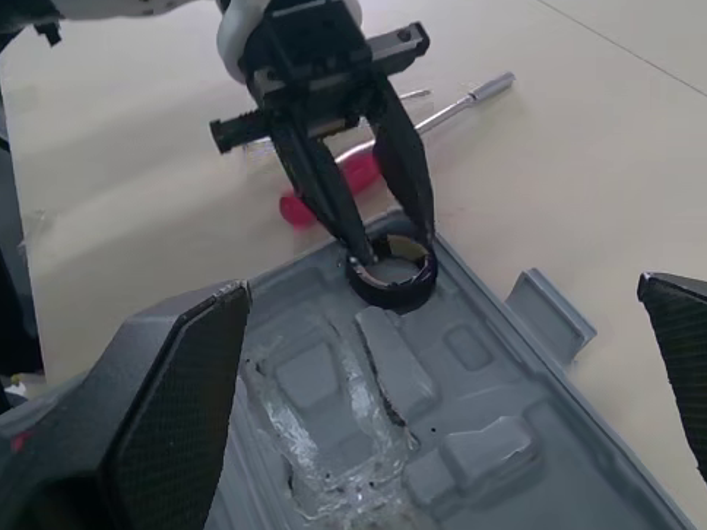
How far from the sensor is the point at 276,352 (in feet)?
0.936

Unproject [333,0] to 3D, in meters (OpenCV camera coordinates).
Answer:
(-0.008, -0.108, 0.230)

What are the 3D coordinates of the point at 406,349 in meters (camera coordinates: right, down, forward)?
(0.025, 0.039, 0.265)

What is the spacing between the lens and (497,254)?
301mm

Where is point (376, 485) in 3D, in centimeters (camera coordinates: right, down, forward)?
(0.9, 8.9, 23.4)

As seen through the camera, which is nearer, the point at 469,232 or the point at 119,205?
the point at 469,232

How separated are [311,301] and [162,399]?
230 mm

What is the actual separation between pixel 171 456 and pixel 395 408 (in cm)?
19.0

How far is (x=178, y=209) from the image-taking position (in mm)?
379

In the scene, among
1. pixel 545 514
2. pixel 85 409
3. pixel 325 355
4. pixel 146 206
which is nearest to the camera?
pixel 85 409

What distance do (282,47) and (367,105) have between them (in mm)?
51

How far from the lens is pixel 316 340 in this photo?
11.15 inches

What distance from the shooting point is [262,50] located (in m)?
0.232

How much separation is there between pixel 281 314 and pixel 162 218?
0.130 metres

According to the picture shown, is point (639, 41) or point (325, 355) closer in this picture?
point (325, 355)

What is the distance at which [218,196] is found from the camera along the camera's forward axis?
1.240 ft

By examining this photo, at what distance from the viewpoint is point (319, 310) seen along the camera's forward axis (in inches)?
11.57

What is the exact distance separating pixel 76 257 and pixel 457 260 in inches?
9.50

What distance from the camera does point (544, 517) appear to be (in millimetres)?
212

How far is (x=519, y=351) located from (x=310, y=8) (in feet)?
0.553

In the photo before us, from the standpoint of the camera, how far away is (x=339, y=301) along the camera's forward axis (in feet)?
0.962

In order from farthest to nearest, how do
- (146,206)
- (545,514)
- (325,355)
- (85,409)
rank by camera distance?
(146,206)
(325,355)
(545,514)
(85,409)

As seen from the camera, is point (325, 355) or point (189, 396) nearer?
point (189, 396)
